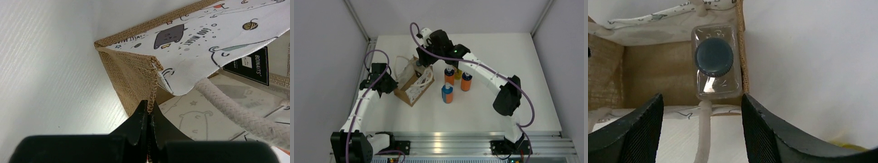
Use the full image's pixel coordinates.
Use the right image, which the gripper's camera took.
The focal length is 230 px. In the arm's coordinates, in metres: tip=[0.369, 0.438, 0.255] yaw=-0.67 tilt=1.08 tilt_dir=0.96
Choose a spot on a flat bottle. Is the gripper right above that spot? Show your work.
Flat bottle: at (714, 63)
Spot straight below the gripper: (711, 101)
Offset right in the picture ≈ 0.005 m
Offset up in the picture ≈ 0.032 m
Picture right, in the arm's axes = (cos(yaw), sin(yaw)) = (cos(-0.67), sin(-0.67)) = (0.784, -0.621)
Picture up, in the arm's axes = (-sin(yaw), cos(yaw)) = (0.621, 0.784)
Move = offset right * picture right + offset up * picture up = 0.005 * (0.784, -0.621) + 0.032 * (0.621, 0.784) = (0.024, 0.022) m
Goal = tip + move = (0.369, 0.438) + (0.024, 0.022) = (0.393, 0.460) m
Length of the move = sqrt(0.024^2 + 0.022^2) = 0.033 m
Lined up (within 0.02 m)? 0.033 >= 0.02, so no
